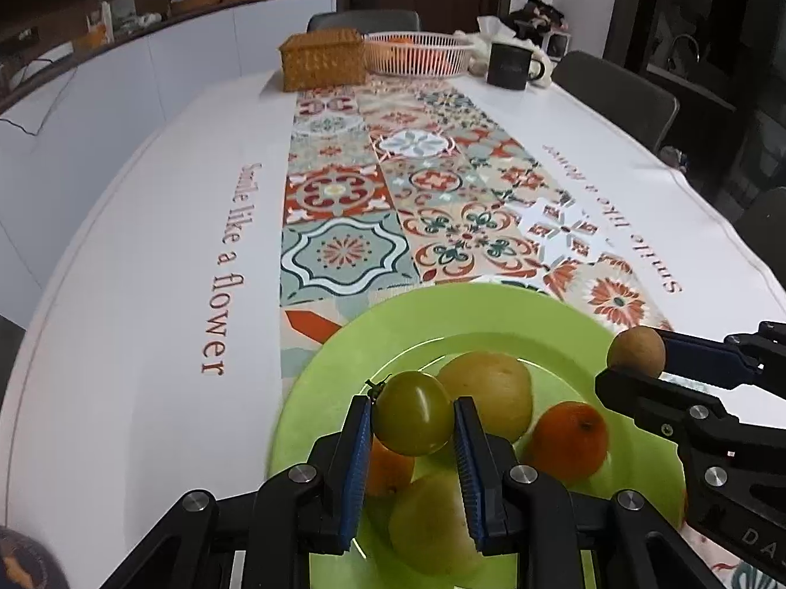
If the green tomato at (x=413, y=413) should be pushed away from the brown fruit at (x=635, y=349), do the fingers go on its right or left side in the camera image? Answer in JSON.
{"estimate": "right"}
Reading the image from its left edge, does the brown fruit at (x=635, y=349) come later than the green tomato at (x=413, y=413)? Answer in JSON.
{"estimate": "yes"}
